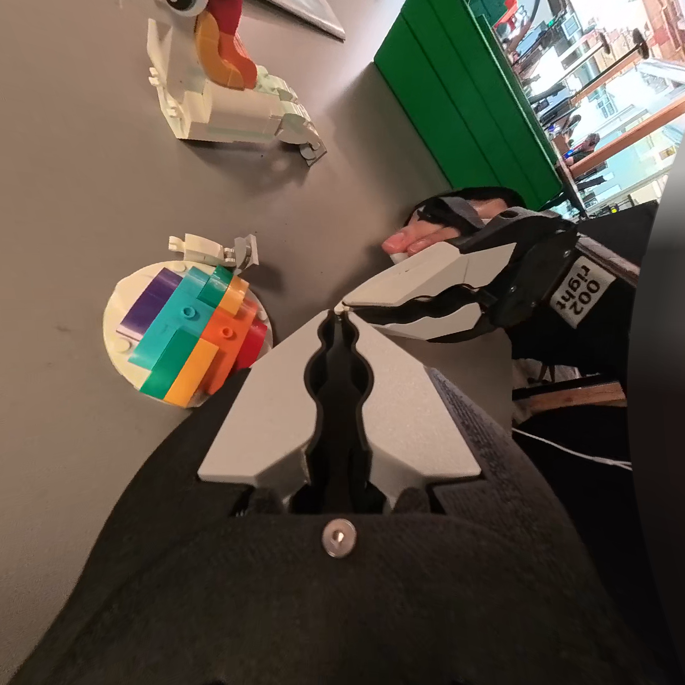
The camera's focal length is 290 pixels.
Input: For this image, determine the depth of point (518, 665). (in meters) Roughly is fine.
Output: ~0.04 meters
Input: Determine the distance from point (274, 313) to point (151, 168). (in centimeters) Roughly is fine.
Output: ~9 centimeters
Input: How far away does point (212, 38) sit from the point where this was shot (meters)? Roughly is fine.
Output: ~0.11 meters
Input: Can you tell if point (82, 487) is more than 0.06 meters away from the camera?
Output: yep
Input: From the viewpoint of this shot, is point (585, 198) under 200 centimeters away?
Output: nope
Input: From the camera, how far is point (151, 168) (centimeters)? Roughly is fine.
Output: ~13 centimeters
